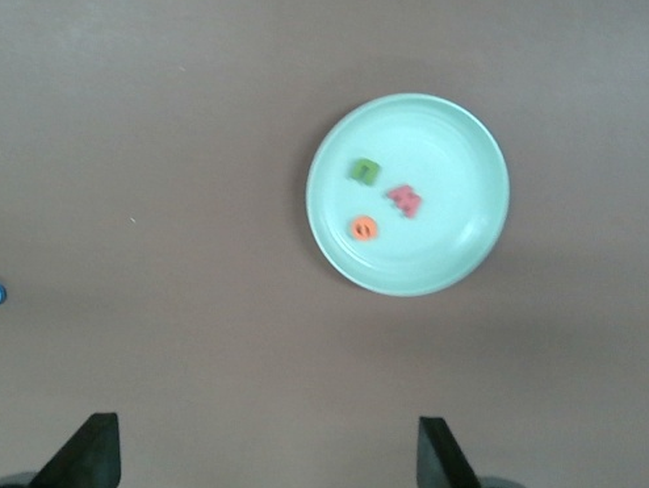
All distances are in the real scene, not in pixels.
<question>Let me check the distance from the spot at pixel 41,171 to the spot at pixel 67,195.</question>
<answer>The distance is about 34 mm.</answer>
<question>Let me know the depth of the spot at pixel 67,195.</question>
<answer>509 mm.</answer>
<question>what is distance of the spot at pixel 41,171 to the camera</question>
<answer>503 mm or so.</answer>
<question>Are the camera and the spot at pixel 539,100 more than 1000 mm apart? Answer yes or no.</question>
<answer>no</answer>
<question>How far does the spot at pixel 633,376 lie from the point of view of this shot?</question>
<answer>Roughly 589 mm.</answer>
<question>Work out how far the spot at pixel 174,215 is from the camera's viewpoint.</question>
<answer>About 520 mm.</answer>
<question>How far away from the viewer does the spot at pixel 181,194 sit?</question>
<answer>The depth is 516 mm.</answer>
